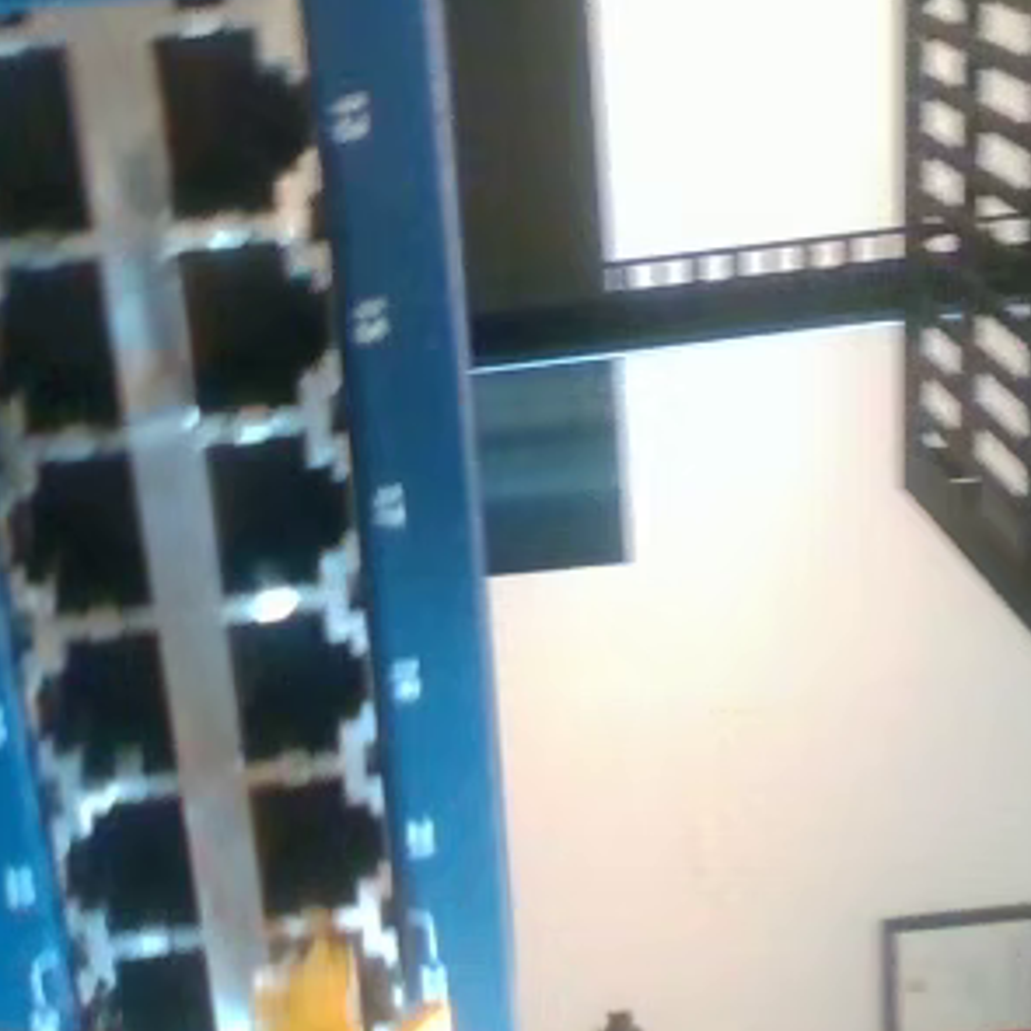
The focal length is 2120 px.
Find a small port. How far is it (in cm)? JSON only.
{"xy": [256, 316], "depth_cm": 14.9}
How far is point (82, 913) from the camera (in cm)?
16.6
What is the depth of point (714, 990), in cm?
367.7
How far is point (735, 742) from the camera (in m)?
3.414
